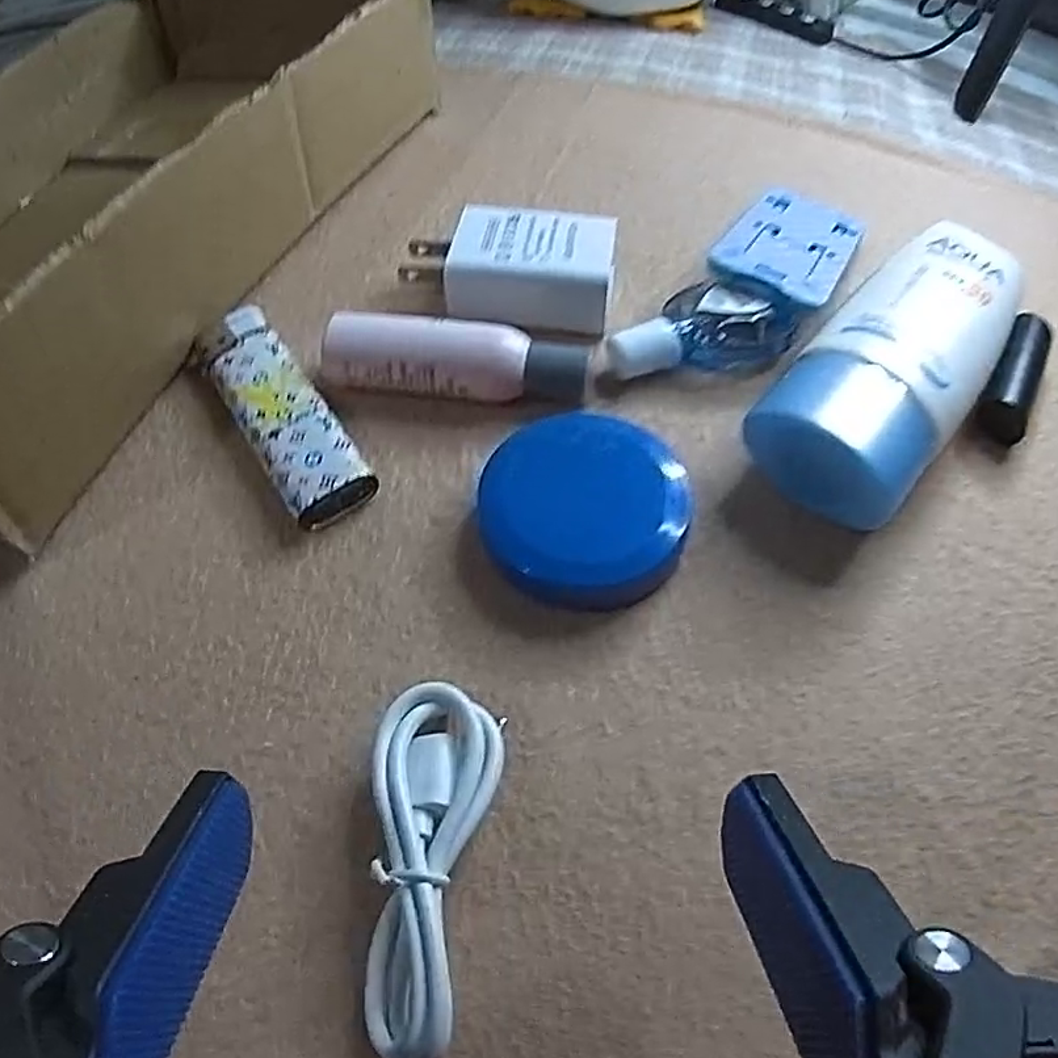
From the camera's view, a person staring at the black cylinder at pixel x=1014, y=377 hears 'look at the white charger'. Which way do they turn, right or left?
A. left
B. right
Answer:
A
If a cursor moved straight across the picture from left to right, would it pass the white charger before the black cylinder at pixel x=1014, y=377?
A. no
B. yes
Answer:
B
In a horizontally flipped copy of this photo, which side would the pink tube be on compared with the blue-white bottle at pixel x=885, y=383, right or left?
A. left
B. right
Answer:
B
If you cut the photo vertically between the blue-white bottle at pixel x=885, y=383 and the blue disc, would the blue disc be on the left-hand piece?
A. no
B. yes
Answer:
B
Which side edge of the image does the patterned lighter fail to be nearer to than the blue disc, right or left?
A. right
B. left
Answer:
A
